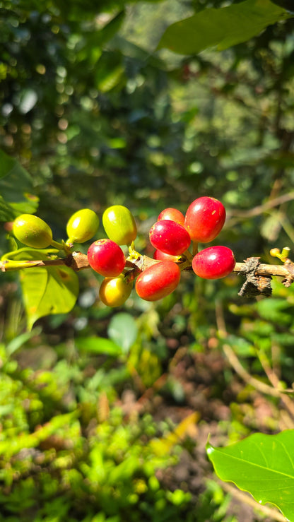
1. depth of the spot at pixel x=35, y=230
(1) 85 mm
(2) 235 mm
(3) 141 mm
(3)
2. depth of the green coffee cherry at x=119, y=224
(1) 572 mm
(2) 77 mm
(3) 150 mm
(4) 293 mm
(3)
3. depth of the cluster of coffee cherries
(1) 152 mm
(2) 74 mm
(1)
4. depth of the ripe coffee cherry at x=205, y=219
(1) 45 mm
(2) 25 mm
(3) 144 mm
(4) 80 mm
(3)
